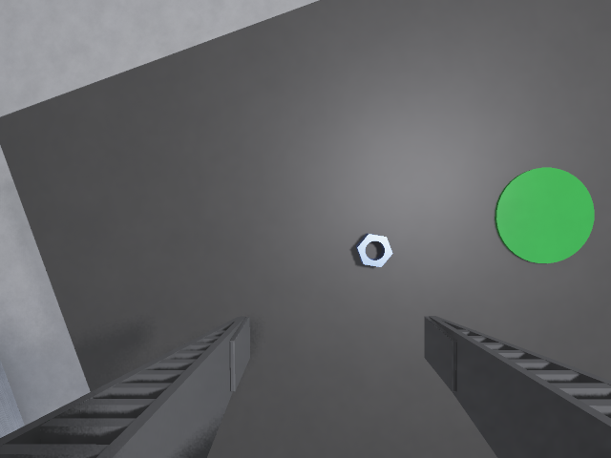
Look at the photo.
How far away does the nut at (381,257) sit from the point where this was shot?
14.4in.
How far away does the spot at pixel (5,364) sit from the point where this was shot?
45.6in.
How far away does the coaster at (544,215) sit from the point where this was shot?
14.5in.
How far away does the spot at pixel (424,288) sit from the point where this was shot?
14.9in.
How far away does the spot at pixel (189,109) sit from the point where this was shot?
14.9in.
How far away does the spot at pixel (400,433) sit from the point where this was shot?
15.2in.
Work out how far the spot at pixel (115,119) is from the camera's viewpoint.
15.0in.
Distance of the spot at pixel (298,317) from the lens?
15.1in.
